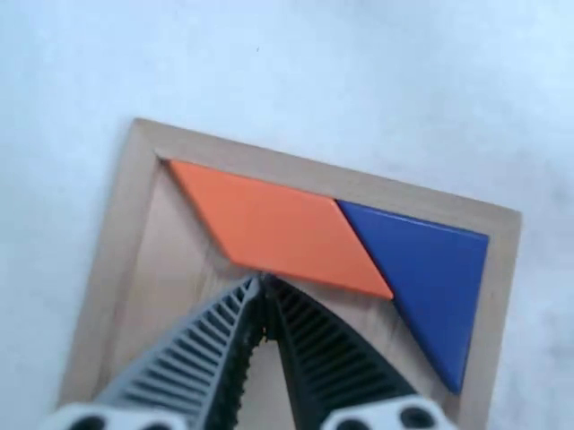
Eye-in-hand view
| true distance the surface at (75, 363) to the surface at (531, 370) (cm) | 14.2 |
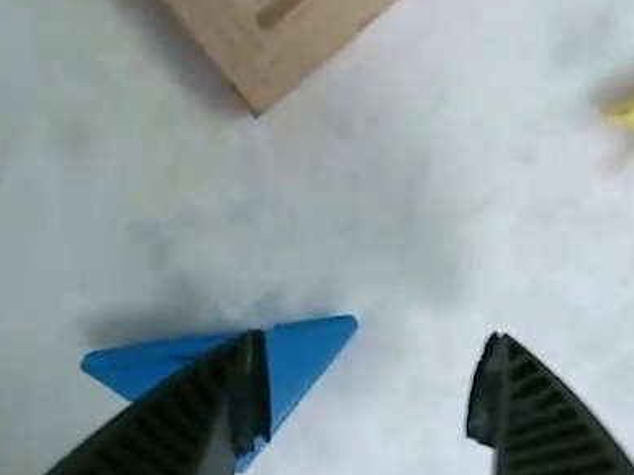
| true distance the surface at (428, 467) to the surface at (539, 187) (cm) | 5.8 |
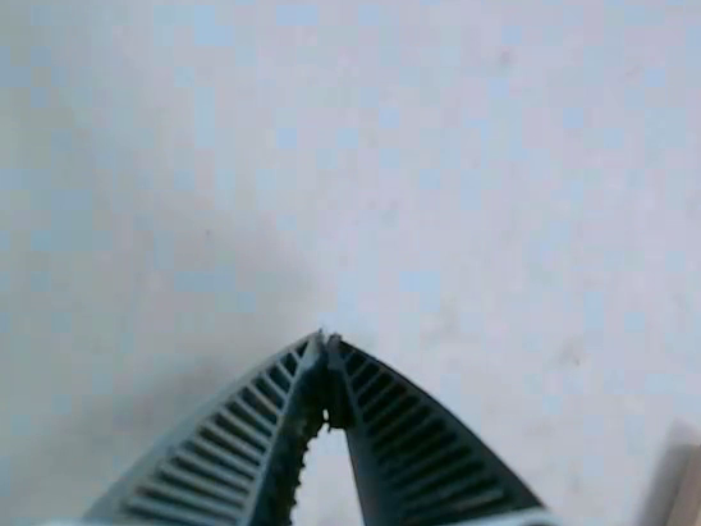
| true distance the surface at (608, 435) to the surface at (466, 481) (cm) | 8.7 |
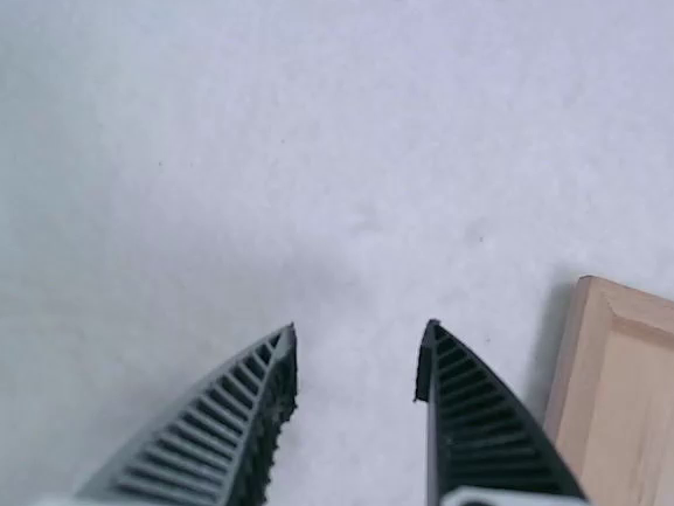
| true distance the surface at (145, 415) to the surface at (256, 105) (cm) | 10.0 |
